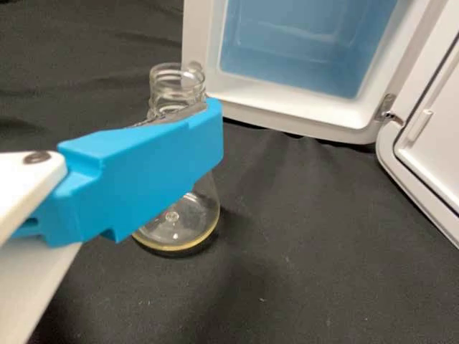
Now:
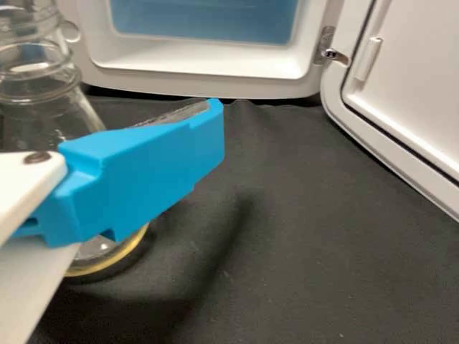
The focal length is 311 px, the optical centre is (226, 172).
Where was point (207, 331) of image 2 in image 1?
[271, 292]
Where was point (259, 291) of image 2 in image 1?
[309, 277]
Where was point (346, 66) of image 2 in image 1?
[400, 127]
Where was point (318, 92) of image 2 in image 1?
[374, 142]
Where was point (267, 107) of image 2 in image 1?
[329, 146]
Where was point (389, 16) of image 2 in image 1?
[441, 97]
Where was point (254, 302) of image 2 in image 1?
[305, 283]
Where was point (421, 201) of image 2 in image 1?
[446, 244]
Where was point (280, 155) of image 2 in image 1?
[335, 186]
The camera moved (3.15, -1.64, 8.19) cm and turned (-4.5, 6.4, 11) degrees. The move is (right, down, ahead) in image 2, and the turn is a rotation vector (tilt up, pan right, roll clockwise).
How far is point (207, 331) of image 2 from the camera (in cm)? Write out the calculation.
Match in image 1: (271, 292)
Lens distortion: small
Without the rotation = (271, 292) rotated by (4.5, -6.4, -11) degrees = (254, 256)
Disparity in y = 256 - 331 = -75 px
Pixels from centre = 256 - 172 = 84 px
Depth = (focal length * move down - pixels from centre * move ahead) / disparity = (311 * (-1.64) - 84 * 8.19) / (-75) = (-510.04 - 687.96) / (-75) = -1198 / (-75) = 16.0 cm
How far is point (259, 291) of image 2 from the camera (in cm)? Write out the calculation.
Match in image 1: (309, 277)
Lens distortion: small
Without the rotation = (309, 277) rotated by (4.5, -6.4, -11) degrees = (287, 235)
Disparity in y = 235 - 291 = -56 px
Pixels from centre = 235 - 172 = 63 px
Depth = (focal length * move down - pixels from centre * move ahead) / disparity = (311 * (-1.64) - 63 * 8.19) / (-56) = (-510.04 - 515.97) / (-56) = -1026.01 / (-56) = 18.3 cm
